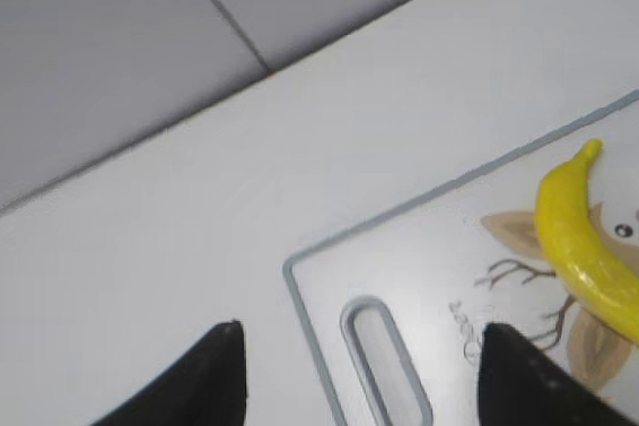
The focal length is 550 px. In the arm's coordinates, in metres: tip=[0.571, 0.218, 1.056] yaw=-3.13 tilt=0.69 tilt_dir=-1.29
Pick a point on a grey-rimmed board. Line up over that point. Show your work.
Grey-rimmed board: pixel (439, 258)
Spot straight below the gripper: (440, 383)
Error right in the image ≈ 0.003 m
Error up in the image ≈ 0.089 m
Image right, in the arm's axes = (cos(yaw), sin(yaw)) = (cos(-3.13), sin(-3.13)) = (-1.000, -0.012)
Image up, in the arm's axes = (-sin(yaw), cos(yaw)) = (0.012, -1.000)
Move = error right × image right + error up × image up = 0.003 × (-1.000, -0.012) + 0.089 × (0.012, -1.000) = (-0.002, -0.089) m
New position = tip + move = (0.571, 0.218) + (-0.002, -0.089) = (0.569, 0.129) m
Distance to move = √((-0.002)² + (-0.089)²) = 0.089 m
Lined up before moving (within 0.02 m)? 0.089 ≥ 0.02, so no
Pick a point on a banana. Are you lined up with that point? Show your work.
Banana: pixel (602, 267)
Spot straight below the gripper: (440, 383)
Error right in the image ≈ 0.105 m
Error up in the image ≈ 0.071 m
Image right, in the arm's axes = (cos(yaw), sin(yaw)) = (cos(-3.13), sin(-3.13)) = (-1.000, -0.012)
Image up, in the arm's axes = (-sin(yaw), cos(yaw)) = (0.012, -1.000)
Move = error right × image right + error up × image up = 0.105 × (-1.000, -0.012) + 0.071 × (0.012, -1.000) = (-0.104, -0.072) m
New position = tip + move = (0.571, 0.218) + (-0.104, -0.072) = (0.467, 0.146) m
Distance to move = √((-0.104)² + (-0.072)²) = 0.126 m
Lined up (within 0.02 m)? 0.126 ≥ 0.02, so no
